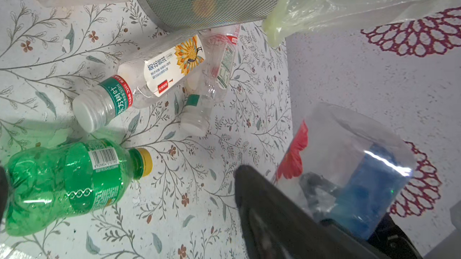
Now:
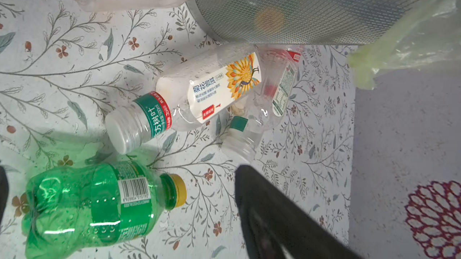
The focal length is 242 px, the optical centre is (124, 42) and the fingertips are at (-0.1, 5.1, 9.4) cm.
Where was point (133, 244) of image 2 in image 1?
[109, 222]
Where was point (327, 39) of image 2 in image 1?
[248, 15]
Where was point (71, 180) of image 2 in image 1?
[45, 158]
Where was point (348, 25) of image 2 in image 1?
[260, 0]
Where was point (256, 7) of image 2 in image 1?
out of view
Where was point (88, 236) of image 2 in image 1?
[64, 206]
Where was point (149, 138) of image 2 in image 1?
[114, 115]
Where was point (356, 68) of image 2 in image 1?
[267, 31]
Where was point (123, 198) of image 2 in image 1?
[94, 165]
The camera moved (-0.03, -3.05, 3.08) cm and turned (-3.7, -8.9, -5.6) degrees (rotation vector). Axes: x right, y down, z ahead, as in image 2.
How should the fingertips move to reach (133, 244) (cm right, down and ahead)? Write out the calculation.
Same point in image 1: (109, 222)
Lens distortion: small
Without the rotation = (109, 222) rotated by (3.7, 8.9, 5.6) degrees = (130, 198)
Disparity in y = 198 - 244 = -46 px
Pixels from centre = 198 - 42 = 156 px
Depth = (focal length * move down - pixels from centre * move ahead) / disparity = (242 * (-3.05) - 156 * 3.08) / (-46) = (-738.1 - 480.48) / (-46) = -1218.58 / (-46) = 26.5 cm
Right of the camera: about 1.0 cm
Down from the camera: about 20.8 cm
Offset = (right, down, depth) - fingertips = (1.0, 20.8, 26.5) - (-0.1, 5.1, 9.4) = (1.1, 15.7, 17.1) cm
Between the fingers? no
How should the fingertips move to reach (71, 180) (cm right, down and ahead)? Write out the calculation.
Same point in image 1: (45, 158)
Lens distortion: small
Without the rotation = (45, 158) rotated by (3.7, 8.9, 5.6) degrees = (77, 129)
Disparity in y = 129 - 180 = -51 px
Pixels from centre = 129 - 42 = 87 px
Depth = (focal length * move down - pixels from centre * move ahead) / disparity = (242 * (-3.05) - 87 * 3.08) / (-51) = (-738.1 - 267.96) / (-51) = -1006.06 / (-51) = 19.7 cm
Right of the camera: about -4.3 cm
Down from the camera: about 10.5 cm
Offset = (right, down, depth) - fingertips = (-4.3, 10.5, 19.7) - (-0.1, 5.1, 9.4) = (-4.2, 5.4, 10.3) cm
Between the fingers? no
